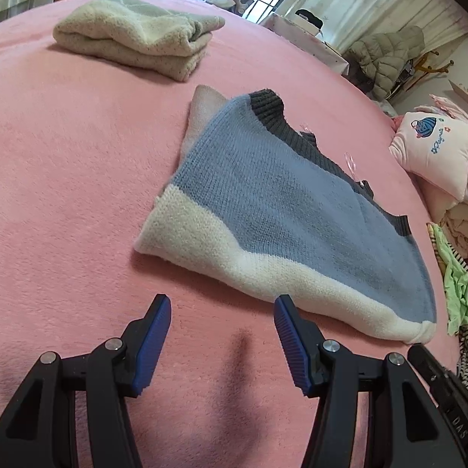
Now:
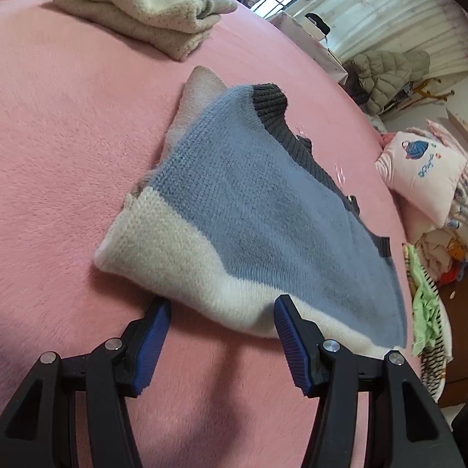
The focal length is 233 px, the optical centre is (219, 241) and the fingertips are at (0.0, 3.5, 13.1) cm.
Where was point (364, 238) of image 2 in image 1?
[377, 218]
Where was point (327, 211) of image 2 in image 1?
[334, 195]
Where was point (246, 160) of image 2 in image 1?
[251, 159]
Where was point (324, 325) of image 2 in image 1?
[336, 291]
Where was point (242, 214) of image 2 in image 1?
[250, 201]
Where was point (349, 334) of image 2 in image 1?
[365, 302]
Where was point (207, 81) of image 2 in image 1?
[209, 97]
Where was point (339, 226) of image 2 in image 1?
[348, 208]
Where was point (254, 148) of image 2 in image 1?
[257, 148]
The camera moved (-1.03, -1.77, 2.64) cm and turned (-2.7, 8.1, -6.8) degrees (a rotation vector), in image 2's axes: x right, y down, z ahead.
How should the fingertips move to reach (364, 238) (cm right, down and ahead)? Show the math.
In image 1: (377, 218)
Lens distortion: too large to triangulate
Estimated depth ≈ 26.3 cm
Right of the camera ≈ 18.9 cm
Down from the camera ≈ -0.3 cm
From the fingertips = (right, down, depth) − fingertips = (18.9, -0.3, 26.3) − (0.0, 3.5, 13.1) = (18.9, -3.8, 13.2) cm
Between the fingers? no
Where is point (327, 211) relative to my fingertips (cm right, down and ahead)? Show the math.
In image 1: (334, 195)
Lens distortion: too large to triangulate
Estimated depth ≈ 21.3 cm
Right of the camera ≈ 10.7 cm
Down from the camera ≈ -2.9 cm
From the fingertips = (right, down, depth) − fingertips = (10.7, -2.9, 21.3) − (0.0, 3.5, 13.1) = (10.7, -6.4, 8.2) cm
Between the fingers? no
